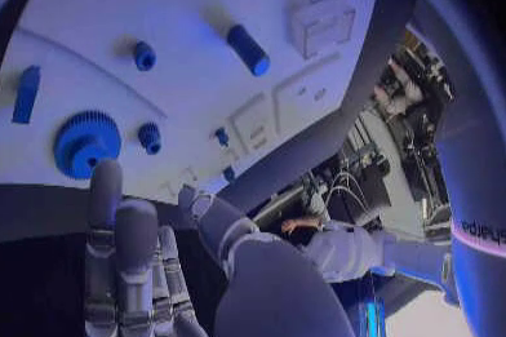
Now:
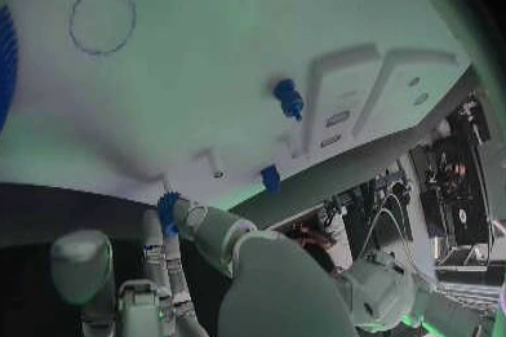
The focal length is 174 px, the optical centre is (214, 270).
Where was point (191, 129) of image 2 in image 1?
[179, 161]
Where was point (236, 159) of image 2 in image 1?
[204, 169]
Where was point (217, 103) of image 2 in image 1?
[189, 148]
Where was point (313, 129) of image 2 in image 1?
[244, 142]
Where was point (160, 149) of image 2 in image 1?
[165, 172]
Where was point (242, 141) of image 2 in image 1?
[205, 159]
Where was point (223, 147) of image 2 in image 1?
[196, 165]
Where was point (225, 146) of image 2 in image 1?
[196, 164]
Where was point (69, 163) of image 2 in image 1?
[125, 182]
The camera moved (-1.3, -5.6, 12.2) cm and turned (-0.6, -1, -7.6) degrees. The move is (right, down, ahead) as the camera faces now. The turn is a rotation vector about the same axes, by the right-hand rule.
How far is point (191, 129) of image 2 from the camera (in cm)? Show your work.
Match in image 1: (179, 161)
Lens distortion: too large to triangulate
Depth by eye ≈ 9.7 cm
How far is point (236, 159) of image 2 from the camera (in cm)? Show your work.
Match in image 1: (204, 169)
Lens distortion: too large to triangulate
Depth by eye ≈ 14.9 cm
